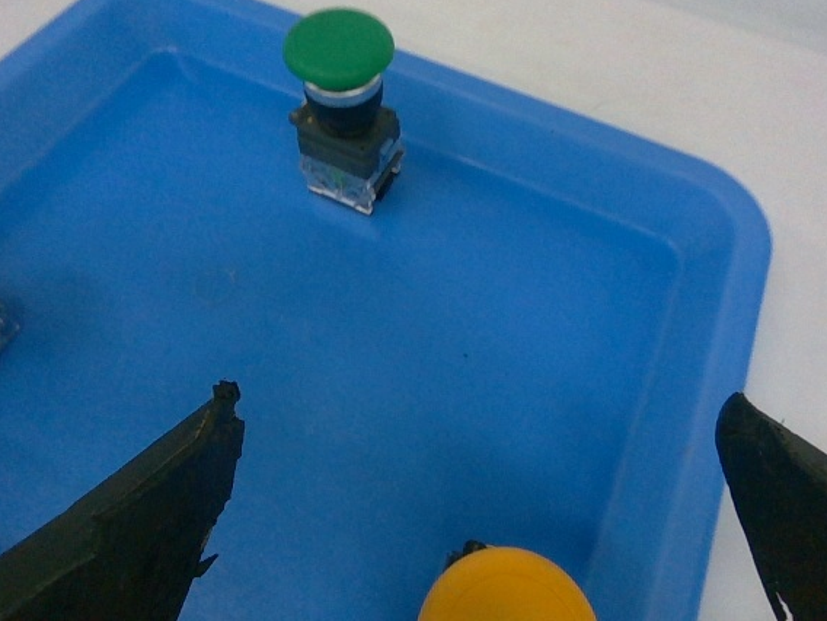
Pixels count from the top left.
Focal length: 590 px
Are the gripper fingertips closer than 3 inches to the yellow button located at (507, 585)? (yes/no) Yes.
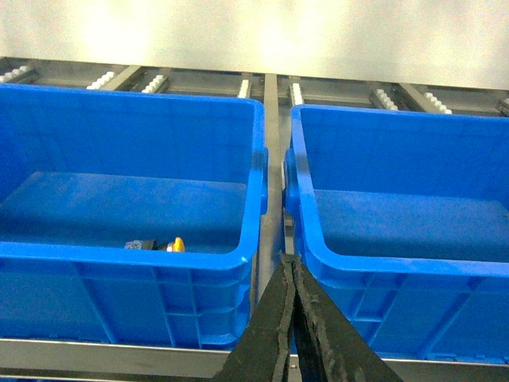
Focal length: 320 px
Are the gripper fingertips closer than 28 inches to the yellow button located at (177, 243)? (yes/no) Yes.
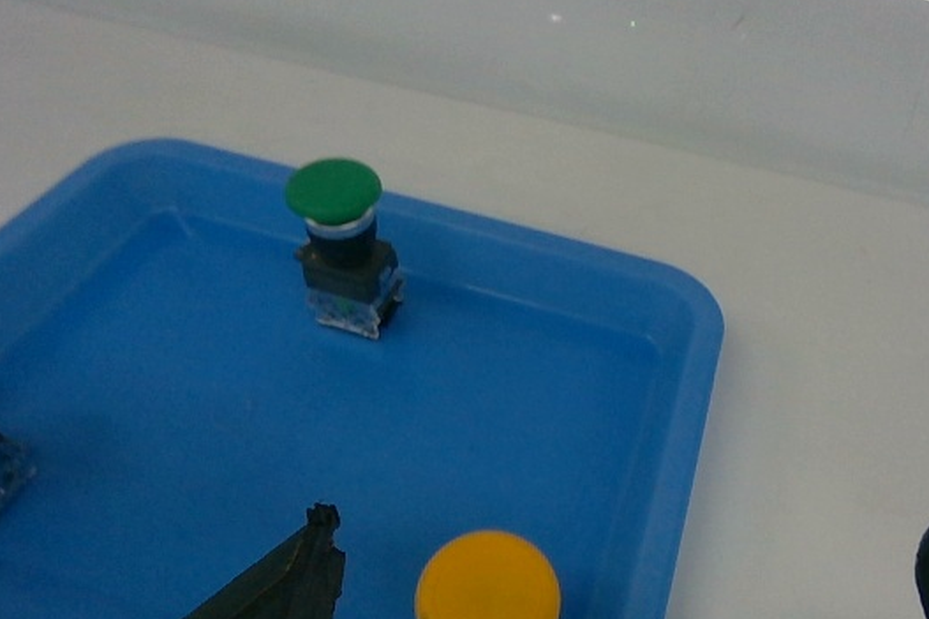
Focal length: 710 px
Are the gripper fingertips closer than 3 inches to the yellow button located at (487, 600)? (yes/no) No.
